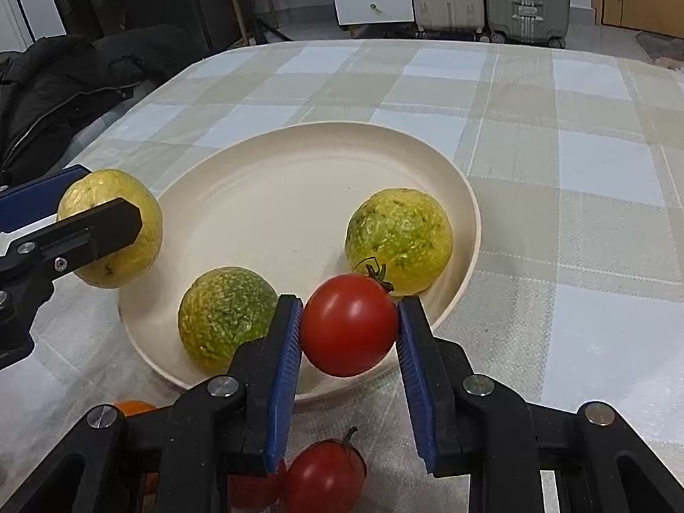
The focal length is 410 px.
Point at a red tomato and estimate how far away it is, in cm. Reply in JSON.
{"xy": [349, 334], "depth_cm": 9.8}
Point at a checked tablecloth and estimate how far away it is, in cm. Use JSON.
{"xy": [627, 217], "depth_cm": 17.7}
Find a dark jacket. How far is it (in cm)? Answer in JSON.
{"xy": [63, 97], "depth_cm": 53.0}
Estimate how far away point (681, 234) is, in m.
0.16
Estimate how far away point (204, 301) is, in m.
0.13
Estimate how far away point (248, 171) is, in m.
0.24
